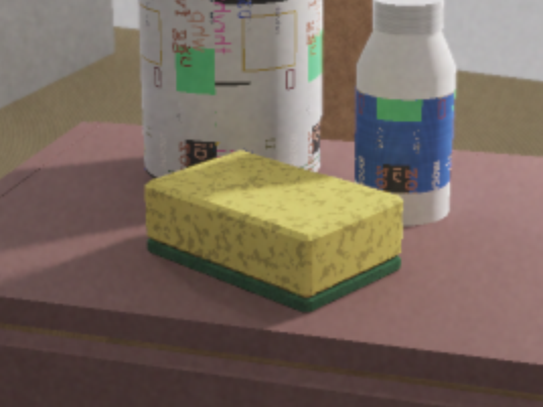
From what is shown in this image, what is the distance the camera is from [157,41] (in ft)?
1.872

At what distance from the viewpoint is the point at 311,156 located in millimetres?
598

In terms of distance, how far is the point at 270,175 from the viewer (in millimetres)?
526

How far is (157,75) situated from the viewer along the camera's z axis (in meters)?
0.577

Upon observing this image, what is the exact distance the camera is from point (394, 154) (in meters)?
0.548

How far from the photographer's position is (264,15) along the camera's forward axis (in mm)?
555

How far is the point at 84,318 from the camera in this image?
48.1cm

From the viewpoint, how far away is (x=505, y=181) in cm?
61.3

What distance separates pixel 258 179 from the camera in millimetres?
521
